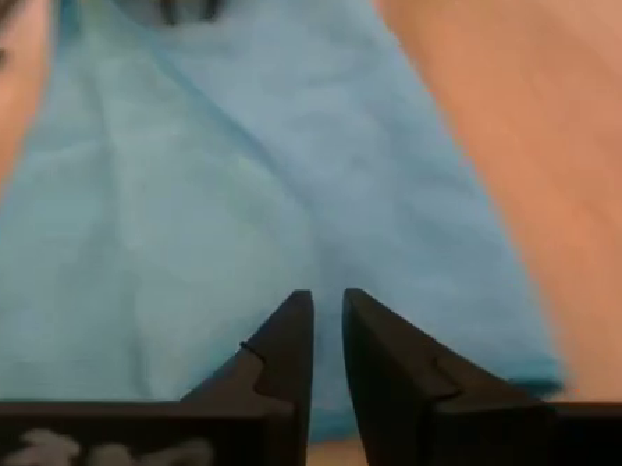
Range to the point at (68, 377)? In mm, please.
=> 137 millimetres.
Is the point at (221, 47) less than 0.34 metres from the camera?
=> Yep.
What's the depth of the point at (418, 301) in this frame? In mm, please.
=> 141 millimetres.
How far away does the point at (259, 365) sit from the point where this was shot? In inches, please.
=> 2.7 inches.
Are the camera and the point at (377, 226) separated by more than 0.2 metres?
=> Nope.
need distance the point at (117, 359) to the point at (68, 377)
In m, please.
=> 0.016 metres.
